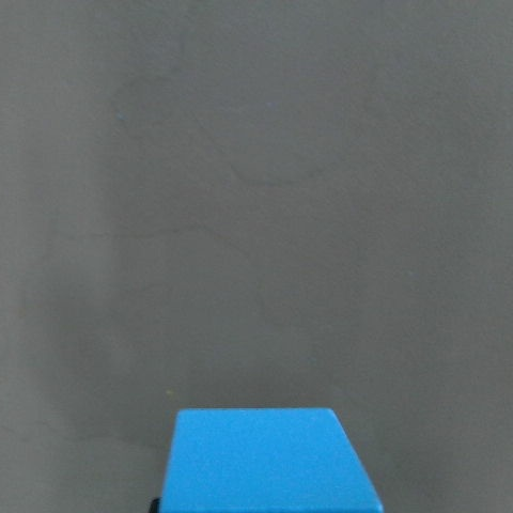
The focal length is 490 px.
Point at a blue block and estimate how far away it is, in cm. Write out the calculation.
Location: (236, 460)
Edges: (169, 460), (358, 460)
Apparent size = 358 - 169 = 189 px
True size ≈ 4.4 cm
Distance = focal length × true size / apparent size = 490 × 4.4 / 189 = 11.4 cm
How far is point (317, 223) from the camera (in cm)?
16.8
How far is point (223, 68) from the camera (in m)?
0.162
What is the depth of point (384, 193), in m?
0.166
